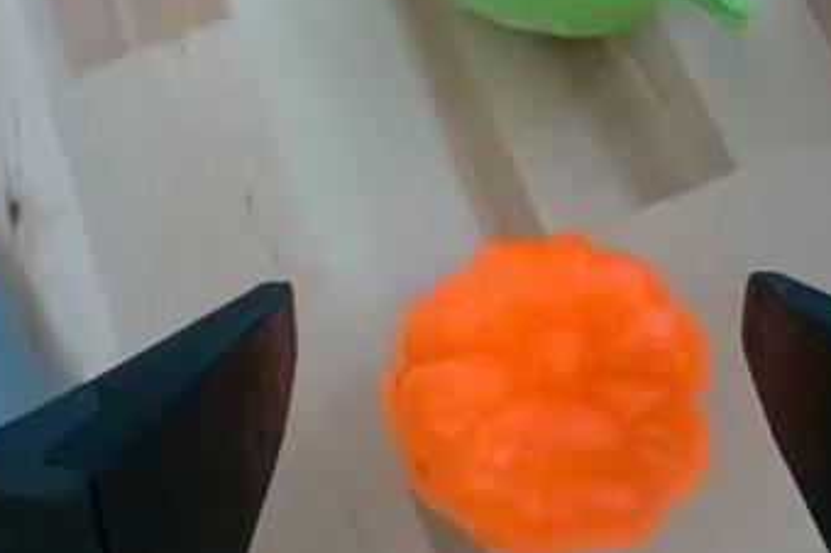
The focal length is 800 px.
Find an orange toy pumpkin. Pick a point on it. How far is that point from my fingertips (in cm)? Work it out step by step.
Where the fingertips would meet: at (516, 313), depth ~ 11.0 cm
Orange toy pumpkin: at (546, 387), depth ~ 11.7 cm
Ahead = object depth - fingertip depth = 11.7 - 11.0 = 0.7 cm
Right of the fingertips ~ 0.5 cm
Down from the fingertips ~ 1.2 cm
Total distance = sqrt(ahead**2 + right**2 + down**2) = sqrt(0.7**2 + 0.5**2 + 1.2**2) = 1.5 cm
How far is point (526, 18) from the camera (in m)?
0.152
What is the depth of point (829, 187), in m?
0.165
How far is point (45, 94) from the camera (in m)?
0.171
